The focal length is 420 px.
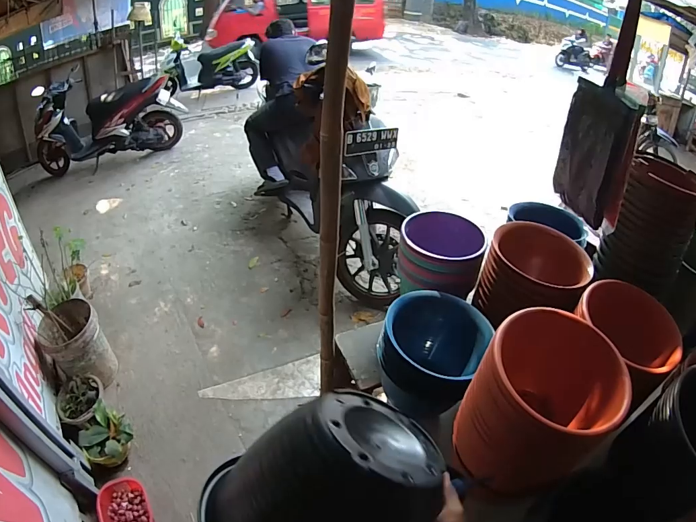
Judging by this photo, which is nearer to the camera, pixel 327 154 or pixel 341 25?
pixel 341 25

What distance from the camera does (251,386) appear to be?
1720 millimetres

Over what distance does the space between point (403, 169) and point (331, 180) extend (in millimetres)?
2735

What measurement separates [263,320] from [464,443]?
1.414 m

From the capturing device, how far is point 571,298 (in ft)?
2.977

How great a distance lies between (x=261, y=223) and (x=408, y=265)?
1709mm

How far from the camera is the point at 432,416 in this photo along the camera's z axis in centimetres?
112.0

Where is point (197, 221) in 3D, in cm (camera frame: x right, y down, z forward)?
(-102.7, -28.5, 270.5)

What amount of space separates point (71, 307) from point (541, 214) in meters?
2.051

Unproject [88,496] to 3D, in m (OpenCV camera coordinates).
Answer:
(-0.979, 0.829, 1.124)

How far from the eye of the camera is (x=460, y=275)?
1225 millimetres

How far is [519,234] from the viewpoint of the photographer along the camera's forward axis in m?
1.091

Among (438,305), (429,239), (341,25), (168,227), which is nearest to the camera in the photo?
(341,25)

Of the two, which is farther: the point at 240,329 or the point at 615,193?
the point at 240,329

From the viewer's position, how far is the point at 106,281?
7.225 ft

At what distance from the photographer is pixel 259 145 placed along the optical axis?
7.888 feet

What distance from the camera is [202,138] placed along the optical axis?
12.847 ft

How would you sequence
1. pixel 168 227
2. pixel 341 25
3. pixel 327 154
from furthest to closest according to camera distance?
pixel 168 227, pixel 327 154, pixel 341 25

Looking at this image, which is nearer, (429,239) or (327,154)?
(327,154)

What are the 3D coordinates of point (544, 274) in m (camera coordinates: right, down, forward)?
(0.543, 0.029, 1.063)

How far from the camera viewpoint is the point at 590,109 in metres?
0.678

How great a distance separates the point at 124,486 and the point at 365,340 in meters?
1.085

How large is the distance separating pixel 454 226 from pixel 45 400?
5.510ft
